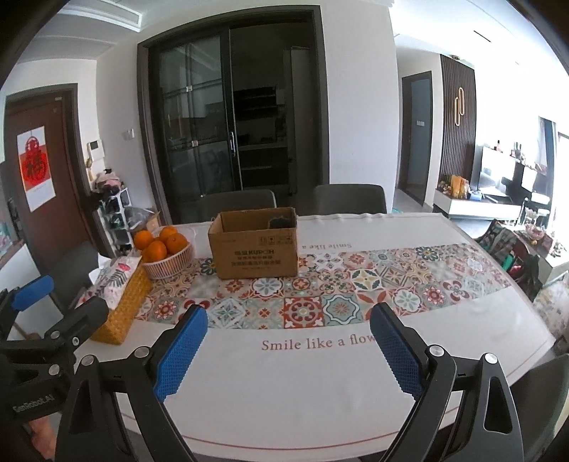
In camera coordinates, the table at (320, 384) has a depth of 344 millimetres.
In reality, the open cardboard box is 229 millimetres wide.
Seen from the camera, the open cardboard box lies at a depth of 553 millimetres.
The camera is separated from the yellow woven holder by 433 millimetres.
